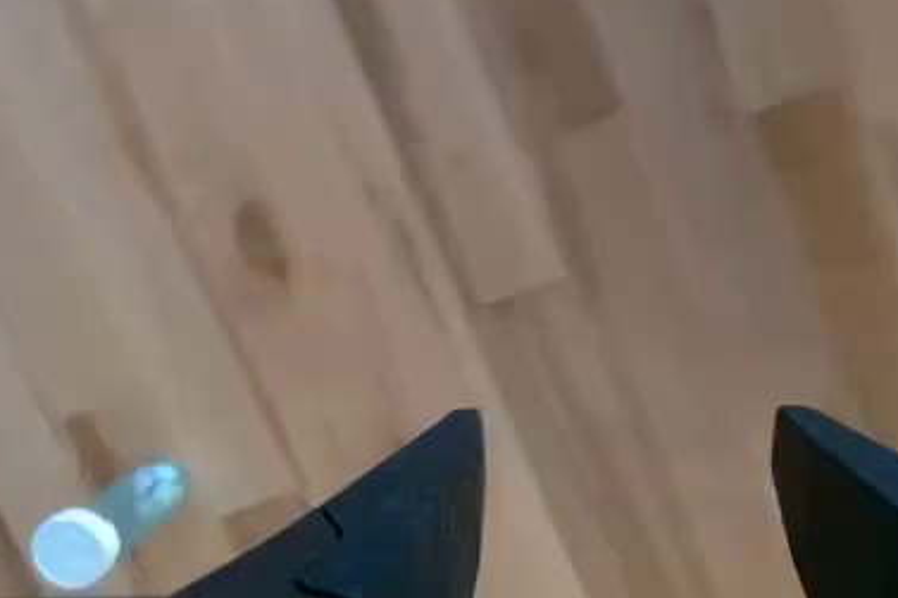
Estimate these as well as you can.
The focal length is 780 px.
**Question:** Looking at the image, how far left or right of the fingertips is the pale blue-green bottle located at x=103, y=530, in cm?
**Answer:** Left by 17.3cm

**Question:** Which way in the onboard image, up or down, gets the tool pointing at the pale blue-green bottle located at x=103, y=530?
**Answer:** Down

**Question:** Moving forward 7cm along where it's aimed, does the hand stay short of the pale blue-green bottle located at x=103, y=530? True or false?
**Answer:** True

